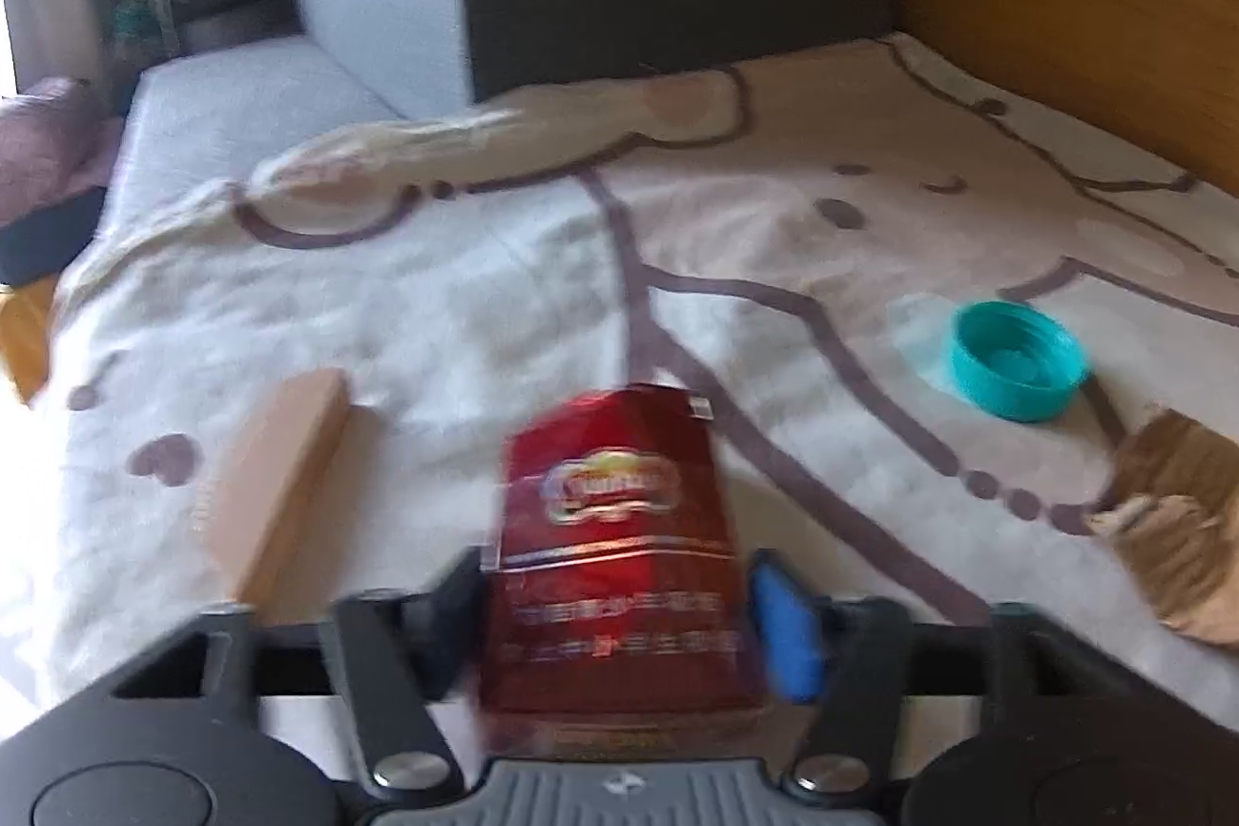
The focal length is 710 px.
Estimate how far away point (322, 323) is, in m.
0.252
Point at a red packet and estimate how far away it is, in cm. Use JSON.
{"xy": [621, 643], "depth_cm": 12.0}
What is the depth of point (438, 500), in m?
0.190
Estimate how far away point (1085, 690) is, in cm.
7.3
